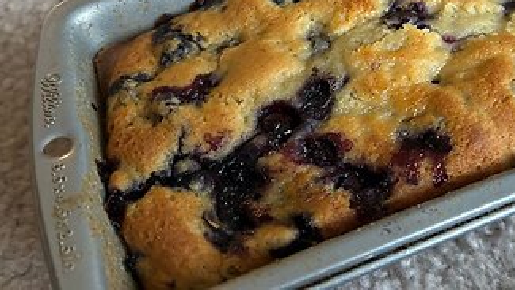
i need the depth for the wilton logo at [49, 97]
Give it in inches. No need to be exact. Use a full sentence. The range from the camera to the wilton logo at [49, 97] is 22 in.
